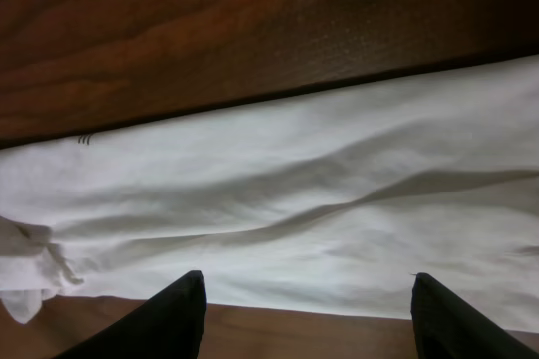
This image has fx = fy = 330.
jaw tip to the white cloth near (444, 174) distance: 10.2cm.
